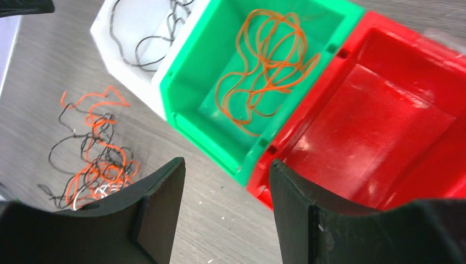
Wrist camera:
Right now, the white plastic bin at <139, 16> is ten inches from the gripper tips.
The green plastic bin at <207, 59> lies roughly six inches from the fingertips.
